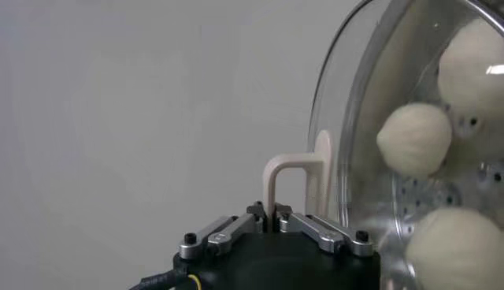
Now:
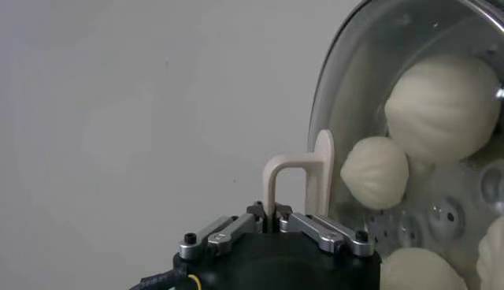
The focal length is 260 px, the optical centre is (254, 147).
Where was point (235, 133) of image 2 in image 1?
[263, 105]
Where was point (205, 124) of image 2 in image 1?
[234, 93]
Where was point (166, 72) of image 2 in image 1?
[200, 40]
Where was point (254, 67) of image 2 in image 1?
[288, 39]
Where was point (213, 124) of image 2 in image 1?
[243, 94]
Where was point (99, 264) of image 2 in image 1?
[124, 224]
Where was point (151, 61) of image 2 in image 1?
[186, 28]
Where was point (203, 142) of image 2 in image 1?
[232, 111]
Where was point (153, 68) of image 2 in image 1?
[188, 35]
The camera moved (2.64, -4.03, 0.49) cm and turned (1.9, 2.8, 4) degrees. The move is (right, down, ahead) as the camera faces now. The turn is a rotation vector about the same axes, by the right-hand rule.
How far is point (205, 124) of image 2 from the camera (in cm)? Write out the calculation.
In image 1: (234, 93)
Lens distortion: small
Corrected for the turn = (234, 93) rotated by (-1.9, -2.8, -4) degrees = (218, 104)
Parallax in y = 104 - 124 = -20 px
Pixels from centre = 104 - 147 = -43 px
Depth = (focal length * move down - pixels from centre * move ahead) / parallax = (260 * (-4.03) - (-43) * 0.49) / (-20) = (-1047.8 - (-21.07)) / (-20) = -1026.73 / (-20) = 51.3 cm
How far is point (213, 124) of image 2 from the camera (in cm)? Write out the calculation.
In image 1: (243, 94)
Lens distortion: small
Corrected for the turn = (243, 94) rotated by (-1.9, -2.8, -4) degrees = (227, 104)
Parallax in y = 104 - 124 = -20 px
Pixels from centre = 104 - 147 = -43 px
Depth = (focal length * move down - pixels from centre * move ahead) / parallax = (260 * (-4.03) - (-43) * 0.49) / (-20) = (-1047.8 - (-21.07)) / (-20) = -1026.73 / (-20) = 51.3 cm
